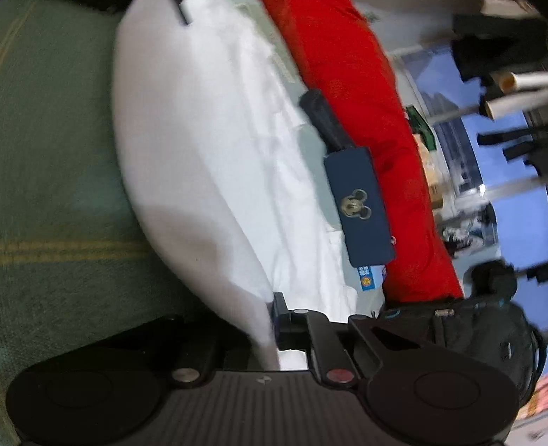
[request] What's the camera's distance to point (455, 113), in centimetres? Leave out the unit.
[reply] 184.5
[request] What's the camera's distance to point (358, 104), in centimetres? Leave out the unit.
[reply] 51.3
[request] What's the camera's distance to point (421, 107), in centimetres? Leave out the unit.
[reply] 196.2
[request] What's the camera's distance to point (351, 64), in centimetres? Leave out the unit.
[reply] 53.0
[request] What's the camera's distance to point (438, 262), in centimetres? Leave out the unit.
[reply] 57.4
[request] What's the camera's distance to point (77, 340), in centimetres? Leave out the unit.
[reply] 6.5
